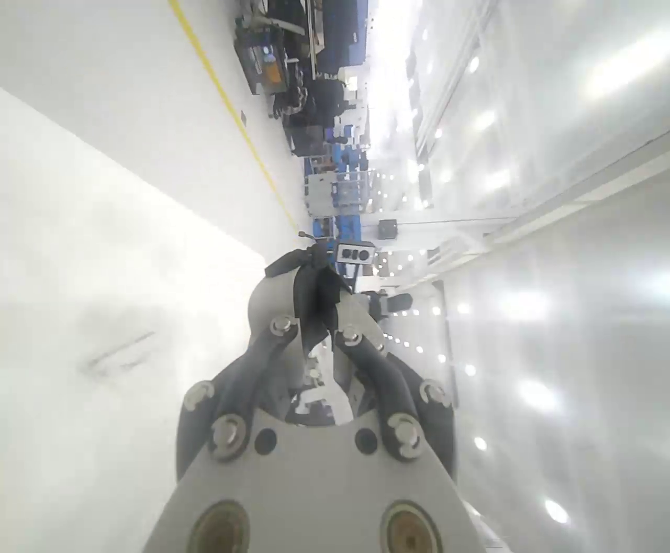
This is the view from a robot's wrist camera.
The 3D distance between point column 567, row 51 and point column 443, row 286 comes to 21 ft.
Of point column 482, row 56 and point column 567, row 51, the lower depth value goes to point column 567, row 51.
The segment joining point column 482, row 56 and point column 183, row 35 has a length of 28 ft.
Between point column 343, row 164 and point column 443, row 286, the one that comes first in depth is point column 343, row 164.
